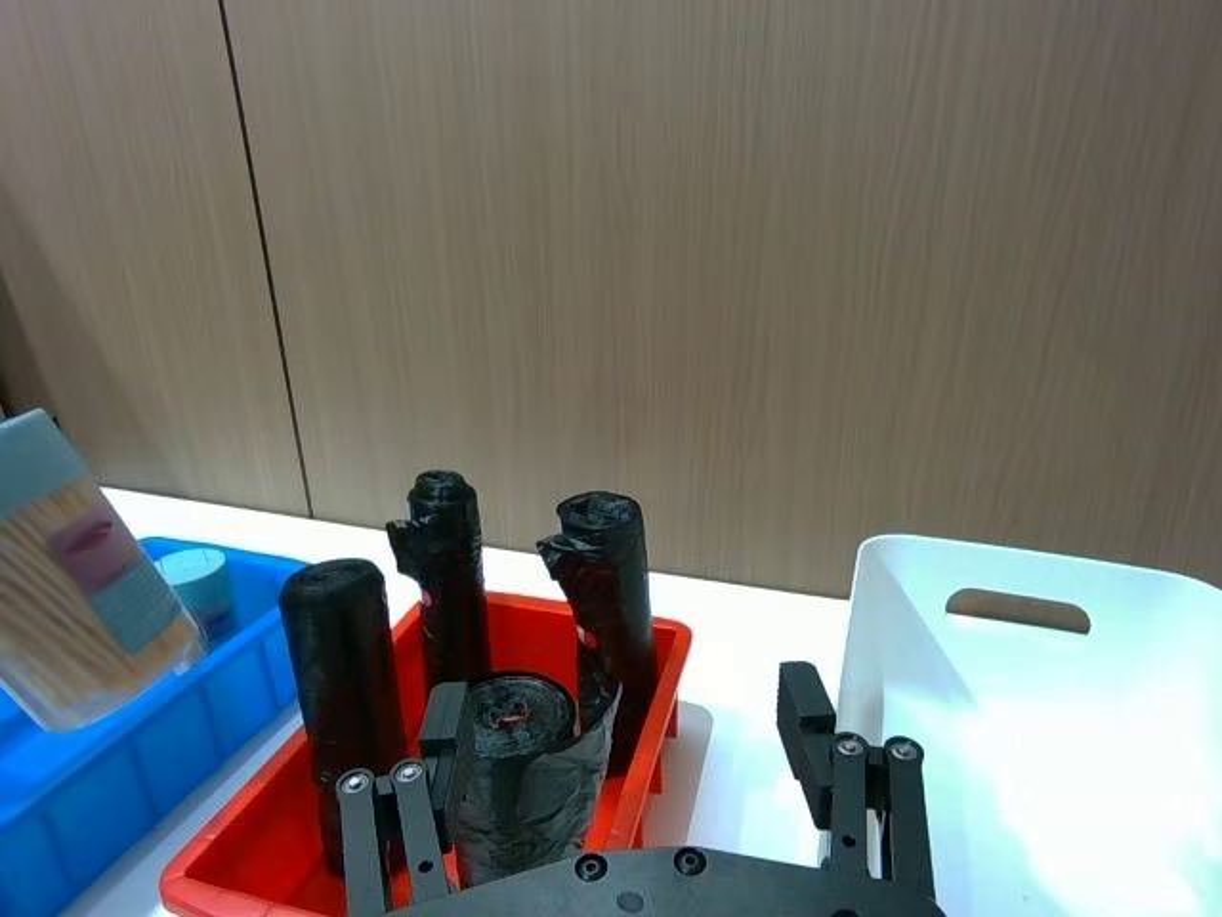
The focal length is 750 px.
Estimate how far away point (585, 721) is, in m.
0.418
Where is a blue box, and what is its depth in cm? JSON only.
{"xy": [86, 791], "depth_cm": 35.6}
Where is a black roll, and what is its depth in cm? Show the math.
Position in the image: (333, 602)
Edge pixels: (304, 721), (398, 706)
Size in the image = √((398 − 304)² + (721 − 706)²) = 95 px
Actual size ≈ 4.1 cm
Distance = focal length × actual size ÷ size in the image = 750 × 4.1 ÷ 95 = 32.4 cm
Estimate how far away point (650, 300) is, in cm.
57.8
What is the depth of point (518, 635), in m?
0.489
